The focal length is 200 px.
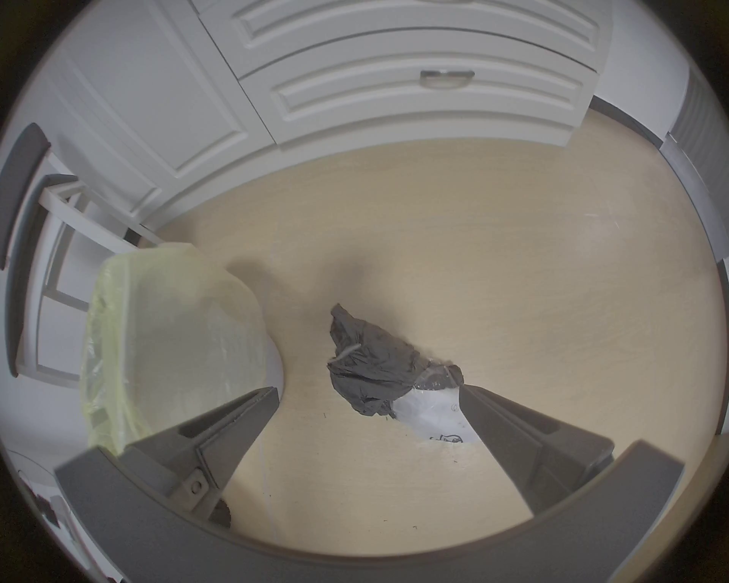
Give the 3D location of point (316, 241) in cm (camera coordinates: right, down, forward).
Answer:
(-9.1, -9.6, 36.3)

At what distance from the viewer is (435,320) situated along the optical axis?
0.272 m

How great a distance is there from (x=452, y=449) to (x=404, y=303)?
221mm

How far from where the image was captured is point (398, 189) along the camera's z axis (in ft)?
1.193

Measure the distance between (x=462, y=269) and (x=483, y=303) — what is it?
6.1 cm

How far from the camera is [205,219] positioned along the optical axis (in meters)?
0.494

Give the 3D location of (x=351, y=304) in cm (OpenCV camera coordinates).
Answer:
(-2.0, 2.0, 30.7)

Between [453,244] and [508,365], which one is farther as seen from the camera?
[453,244]

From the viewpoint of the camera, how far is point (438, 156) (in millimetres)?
377

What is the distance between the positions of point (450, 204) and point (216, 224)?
23.66 inches

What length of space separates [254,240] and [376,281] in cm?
29.8

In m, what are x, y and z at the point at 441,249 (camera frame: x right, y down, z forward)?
(0.126, -0.069, 0.305)

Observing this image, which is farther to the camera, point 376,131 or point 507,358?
point 376,131

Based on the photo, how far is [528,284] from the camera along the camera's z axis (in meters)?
0.257

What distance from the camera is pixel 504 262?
276 mm

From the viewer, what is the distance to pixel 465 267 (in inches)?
11.29

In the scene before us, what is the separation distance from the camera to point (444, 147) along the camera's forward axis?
1.263 feet

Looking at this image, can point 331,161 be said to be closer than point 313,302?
No

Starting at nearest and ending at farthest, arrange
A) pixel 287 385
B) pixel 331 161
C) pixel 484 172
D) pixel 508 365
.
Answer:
pixel 508 365
pixel 287 385
pixel 484 172
pixel 331 161

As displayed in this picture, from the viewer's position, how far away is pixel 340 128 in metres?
0.375

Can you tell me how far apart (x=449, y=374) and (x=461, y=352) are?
0.061m

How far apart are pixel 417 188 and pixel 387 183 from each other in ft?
0.210

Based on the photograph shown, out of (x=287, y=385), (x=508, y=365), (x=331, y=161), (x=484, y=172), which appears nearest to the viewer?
(x=508, y=365)
